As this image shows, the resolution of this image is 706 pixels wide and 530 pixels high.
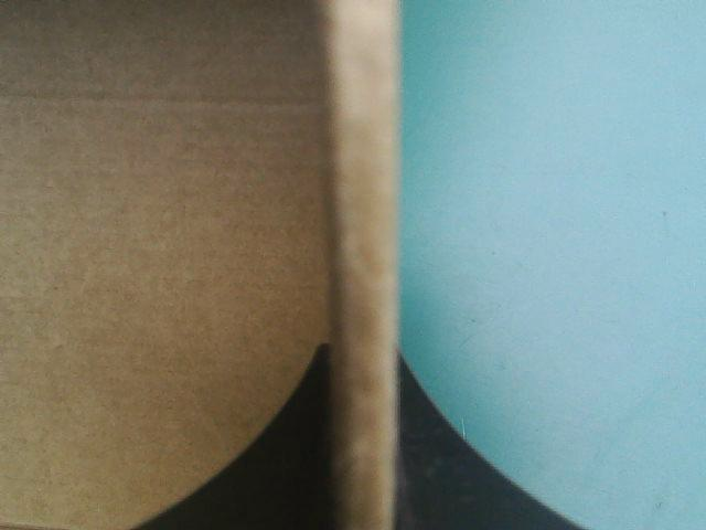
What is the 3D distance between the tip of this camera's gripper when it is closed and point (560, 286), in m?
0.21

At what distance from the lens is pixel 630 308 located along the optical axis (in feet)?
0.96

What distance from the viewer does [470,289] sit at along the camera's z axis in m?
0.31

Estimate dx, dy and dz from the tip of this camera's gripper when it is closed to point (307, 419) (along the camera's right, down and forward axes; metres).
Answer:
(-0.008, -0.004, -0.036)

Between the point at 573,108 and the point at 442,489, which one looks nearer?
the point at 442,489

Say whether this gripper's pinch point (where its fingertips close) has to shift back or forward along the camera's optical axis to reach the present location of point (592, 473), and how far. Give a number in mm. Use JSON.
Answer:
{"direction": "forward", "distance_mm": 153}

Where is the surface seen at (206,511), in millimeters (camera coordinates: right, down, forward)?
(-16, 31, 62)

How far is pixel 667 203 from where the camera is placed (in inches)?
12.01

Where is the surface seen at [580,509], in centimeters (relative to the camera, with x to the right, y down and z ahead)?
(11.3, 13.3, 27.1)

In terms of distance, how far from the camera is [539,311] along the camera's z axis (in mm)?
300

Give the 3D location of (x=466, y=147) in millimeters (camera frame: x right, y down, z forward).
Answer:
(70, -57, 336)

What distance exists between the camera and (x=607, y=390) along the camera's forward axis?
0.933ft

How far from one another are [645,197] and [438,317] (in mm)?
134

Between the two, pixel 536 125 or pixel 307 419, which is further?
pixel 536 125

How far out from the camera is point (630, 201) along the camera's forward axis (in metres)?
0.31

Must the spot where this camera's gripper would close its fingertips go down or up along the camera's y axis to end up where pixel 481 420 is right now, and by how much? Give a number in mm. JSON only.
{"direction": "down", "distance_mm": 63}

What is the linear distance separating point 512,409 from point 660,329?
0.09 meters

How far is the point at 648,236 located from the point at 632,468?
4.77 inches

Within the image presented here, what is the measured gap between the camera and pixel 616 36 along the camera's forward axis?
1.111 feet

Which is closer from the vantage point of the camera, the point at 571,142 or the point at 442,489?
the point at 442,489

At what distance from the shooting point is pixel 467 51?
355 millimetres

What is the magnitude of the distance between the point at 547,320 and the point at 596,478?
8.0 cm

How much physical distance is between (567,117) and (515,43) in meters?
0.06

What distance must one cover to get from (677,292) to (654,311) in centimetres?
1.6

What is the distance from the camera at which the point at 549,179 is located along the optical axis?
1.051 feet
